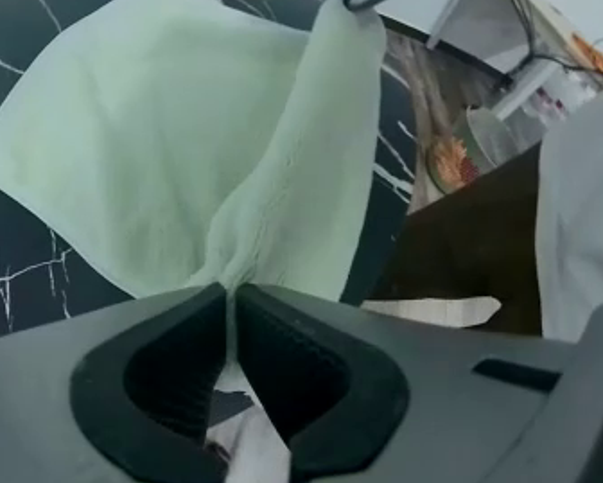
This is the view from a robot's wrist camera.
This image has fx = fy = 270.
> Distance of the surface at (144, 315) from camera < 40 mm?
no
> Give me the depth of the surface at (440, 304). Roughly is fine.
1119 mm
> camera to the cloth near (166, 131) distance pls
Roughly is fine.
166 mm
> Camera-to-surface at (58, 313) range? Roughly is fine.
125 mm
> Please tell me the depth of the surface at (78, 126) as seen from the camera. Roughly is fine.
142 mm
